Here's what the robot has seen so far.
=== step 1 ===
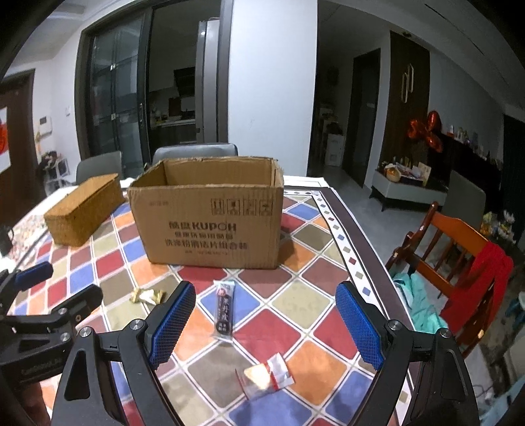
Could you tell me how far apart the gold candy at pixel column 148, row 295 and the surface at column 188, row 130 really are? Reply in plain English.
Roughly 343.1 cm.

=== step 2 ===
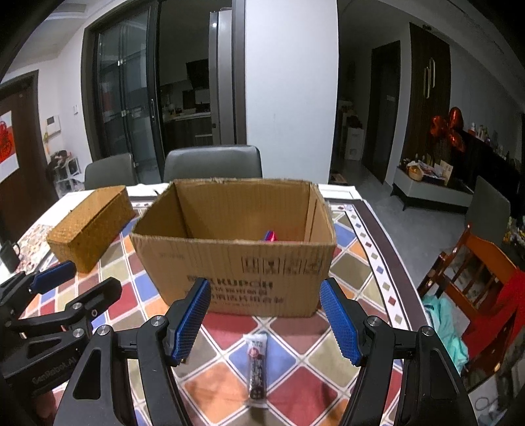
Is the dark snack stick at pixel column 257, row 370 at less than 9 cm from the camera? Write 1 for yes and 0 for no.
0

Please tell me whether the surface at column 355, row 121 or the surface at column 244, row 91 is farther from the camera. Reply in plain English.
The surface at column 355, row 121, I'd say.

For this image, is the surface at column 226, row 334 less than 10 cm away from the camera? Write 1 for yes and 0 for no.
0

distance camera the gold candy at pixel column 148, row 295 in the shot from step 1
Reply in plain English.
Around 26.1 cm.

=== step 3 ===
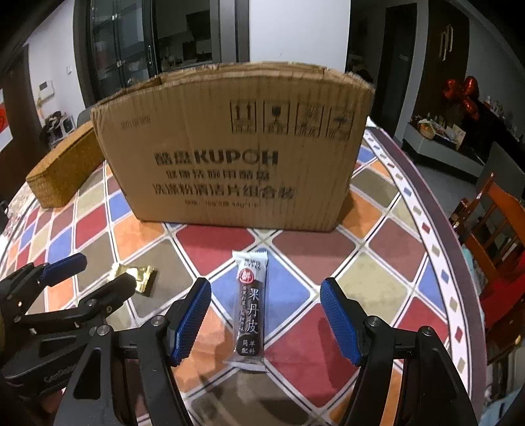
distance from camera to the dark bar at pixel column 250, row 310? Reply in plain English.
Roughly 14.3 cm from the viewpoint.

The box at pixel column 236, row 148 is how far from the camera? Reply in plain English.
Close to 13.8 cm.

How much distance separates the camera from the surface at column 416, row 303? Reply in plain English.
Roughly 15.1 cm.

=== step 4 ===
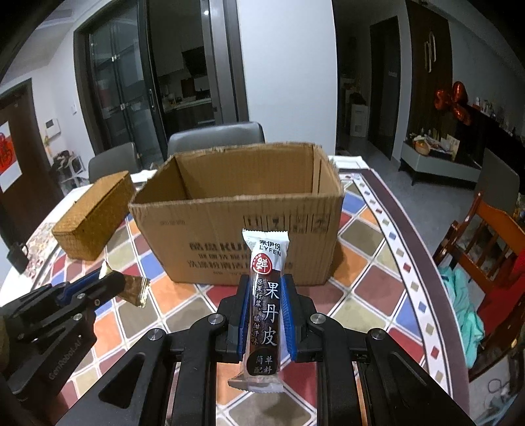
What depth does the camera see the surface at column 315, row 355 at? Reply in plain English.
It's about 6.2 cm away.

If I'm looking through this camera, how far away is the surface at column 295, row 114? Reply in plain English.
Approximately 117.4 cm.

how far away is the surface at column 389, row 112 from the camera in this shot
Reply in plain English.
Looks like 208.5 cm.

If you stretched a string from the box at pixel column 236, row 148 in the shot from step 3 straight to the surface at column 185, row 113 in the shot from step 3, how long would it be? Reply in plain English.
Roughly 4.6 cm.

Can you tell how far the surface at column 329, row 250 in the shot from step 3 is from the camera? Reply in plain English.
19.6 cm from the camera.

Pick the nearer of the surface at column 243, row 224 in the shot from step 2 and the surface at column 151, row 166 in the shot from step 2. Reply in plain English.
The surface at column 243, row 224 in the shot from step 2 is nearer.

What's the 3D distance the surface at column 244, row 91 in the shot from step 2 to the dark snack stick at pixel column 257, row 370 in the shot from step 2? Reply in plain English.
Somewhere around 136.5 cm.

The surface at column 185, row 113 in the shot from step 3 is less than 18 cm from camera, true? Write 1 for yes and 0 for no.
1

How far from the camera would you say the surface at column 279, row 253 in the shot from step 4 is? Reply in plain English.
Approximately 13.1 cm.

